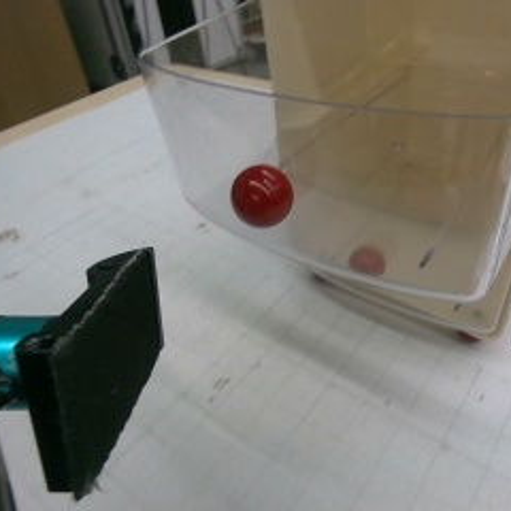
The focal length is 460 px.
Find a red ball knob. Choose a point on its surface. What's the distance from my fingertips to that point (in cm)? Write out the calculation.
Where the fingertips would meet: pixel (325, 282), depth ≈ 11.2 cm
Red ball knob: pixel (262, 186), depth ≈ 12.2 cm
Ahead = object depth − fingertip depth = 12.2 − 11.2 = 1.0 cm
Right of the fingertips ≈ -1.6 cm
Down from the fingertips ≈ -2.5 cm
Distance = √(ahead² + right² + down²) = √(1.0² + (-1.6)² + (-2.5)²) = 3.1 cm
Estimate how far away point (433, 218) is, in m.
0.118
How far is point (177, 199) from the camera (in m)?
0.382
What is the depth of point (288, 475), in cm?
19.7
